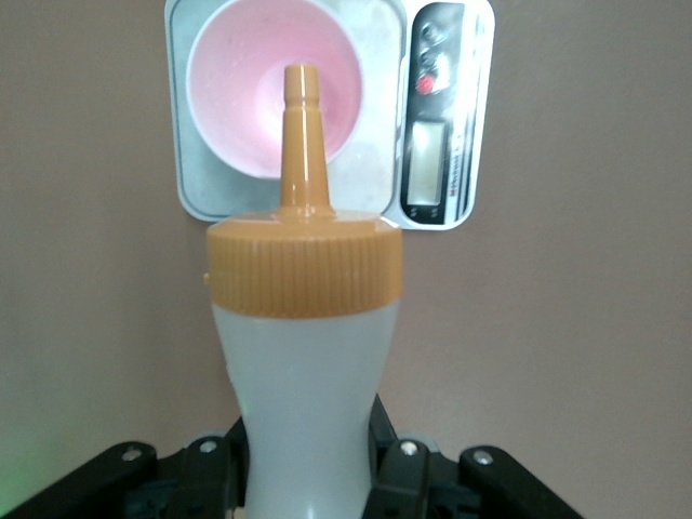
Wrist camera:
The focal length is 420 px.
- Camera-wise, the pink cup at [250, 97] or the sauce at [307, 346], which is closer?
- The sauce
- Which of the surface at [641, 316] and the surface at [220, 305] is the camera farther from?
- The surface at [641, 316]
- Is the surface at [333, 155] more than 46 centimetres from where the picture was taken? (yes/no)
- No
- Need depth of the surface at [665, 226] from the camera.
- 31.3 centimetres
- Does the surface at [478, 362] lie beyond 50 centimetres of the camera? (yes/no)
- No
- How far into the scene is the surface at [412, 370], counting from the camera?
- 35.1 centimetres
